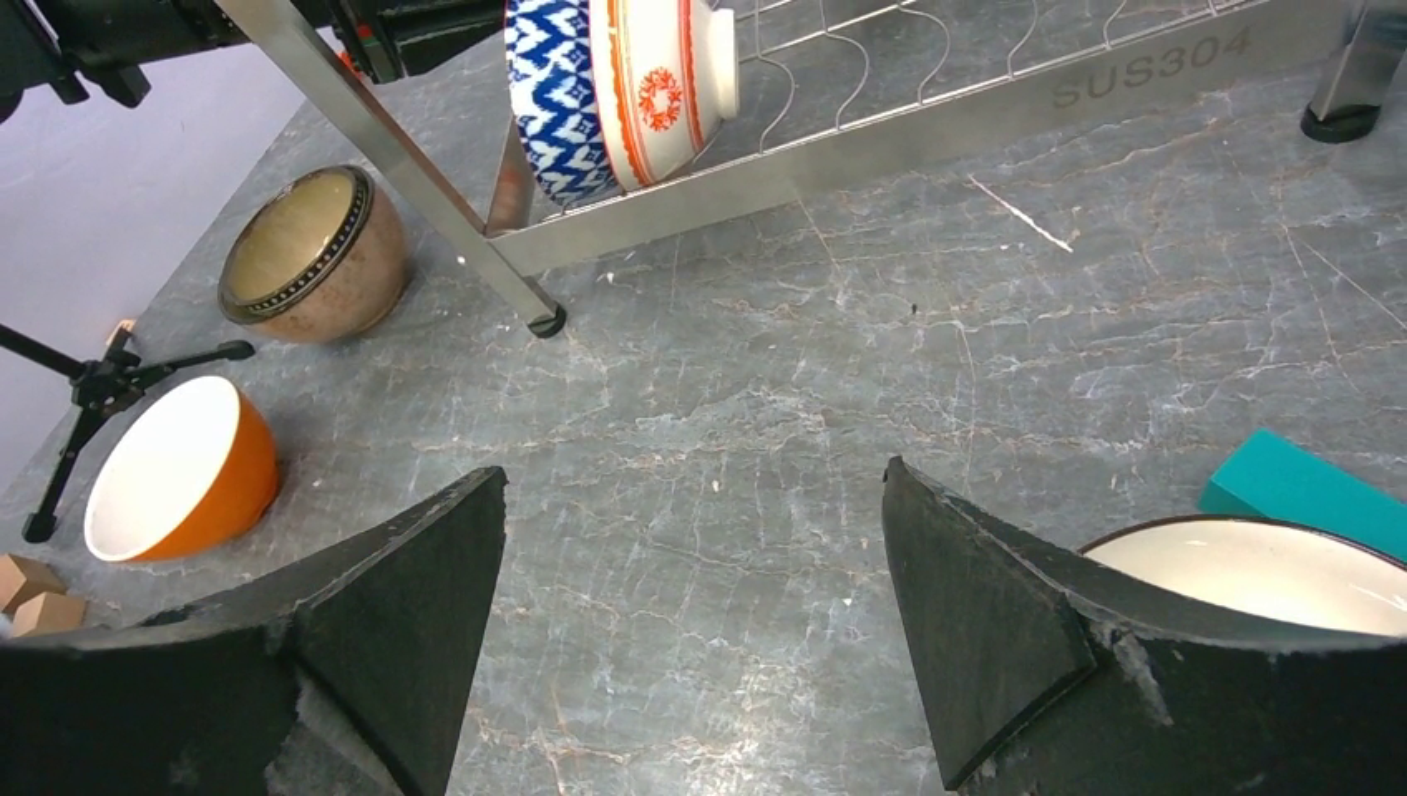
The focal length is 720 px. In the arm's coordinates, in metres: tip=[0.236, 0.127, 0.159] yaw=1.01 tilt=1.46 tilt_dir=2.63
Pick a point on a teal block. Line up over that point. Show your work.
Teal block: pixel (1309, 483)
Where the gripper would land: (855, 643)
Error right in the image ≈ 0.147 m
Error up in the image ≈ 0.027 m
Image right, in the arm's axes = (cos(yaw), sin(yaw)) = (cos(1.01), sin(1.01)) = (0.532, 0.847)
Image up, in the arm's axes = (-sin(yaw), cos(yaw)) = (-0.847, 0.532)
Move = error right · image right + error up · image up = 0.147 · (0.532, 0.847) + 0.027 · (-0.847, 0.532) = (0.055, 0.139) m
Target = tip + move = (0.236, 0.127) + (0.055, 0.139) = (0.291, 0.266) m
Length of the move = √(0.055² + 0.139²) = 0.149 m
Lined up before the move (within 0.02 m)? 0.149 ≥ 0.02, so no
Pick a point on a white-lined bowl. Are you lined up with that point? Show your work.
White-lined bowl: pixel (1261, 572)
Where the gripper would land: (855, 643)
Error right in the image ≈ 0.116 m
Error up in the image ≈ -0.006 m, ignoring height (the point only appears above the landing spot because of the viewpoint)
Image right, in the arm's axes = (cos(yaw), sin(yaw)) = (cos(1.01), sin(1.01)) = (0.532, 0.847)
Image up, in the arm's axes = (-sin(yaw), cos(yaw)) = (-0.847, 0.532)
Move = error right · image right + error up · image up = 0.116 · (0.532, 0.847) + (-0.006) · (-0.847, 0.532) = (0.067, 0.095) m
Target = tip + move = (0.236, 0.127) + (0.067, 0.095) = (0.303, 0.222) m
Length of the move = √(0.067² + 0.095²) = 0.116 m
Lined up (within 0.02 m)? 0.116 ≥ 0.02, so no
